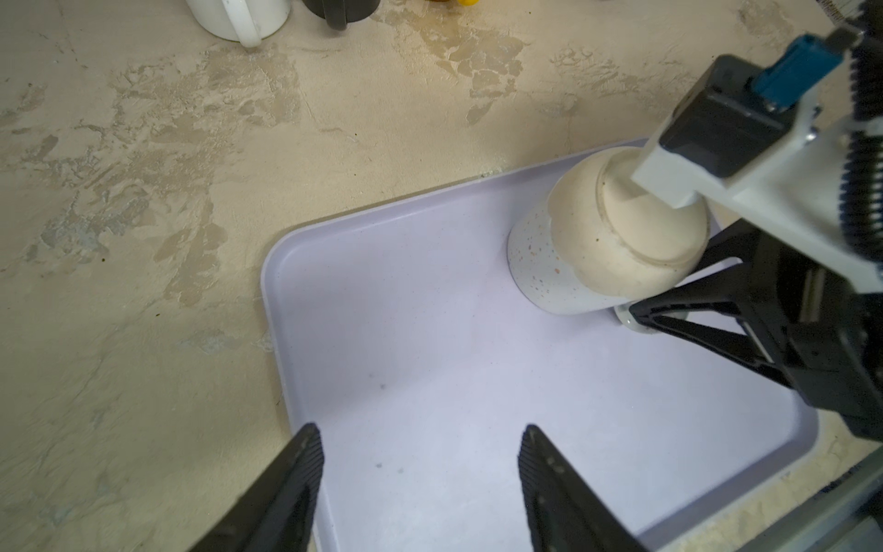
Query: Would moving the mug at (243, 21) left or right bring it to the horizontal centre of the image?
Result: right
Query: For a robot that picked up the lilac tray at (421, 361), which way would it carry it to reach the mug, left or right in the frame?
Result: left
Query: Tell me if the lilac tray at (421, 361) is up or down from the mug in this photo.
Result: down
